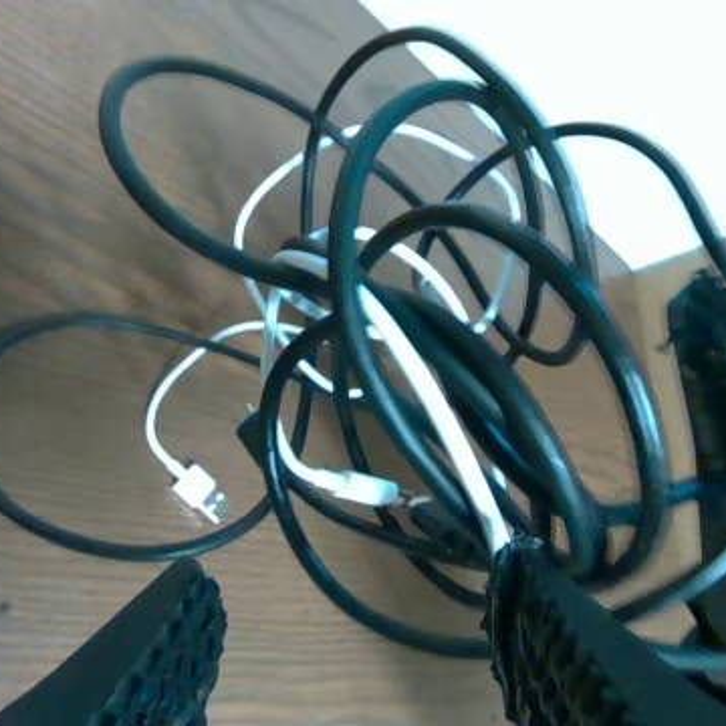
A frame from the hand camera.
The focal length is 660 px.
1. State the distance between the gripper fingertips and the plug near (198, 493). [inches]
8.7 in
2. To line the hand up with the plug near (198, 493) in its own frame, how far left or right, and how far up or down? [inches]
2.9 in left, 4.5 in down
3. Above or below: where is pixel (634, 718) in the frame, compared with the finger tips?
below
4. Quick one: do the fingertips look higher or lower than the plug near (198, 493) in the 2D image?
lower
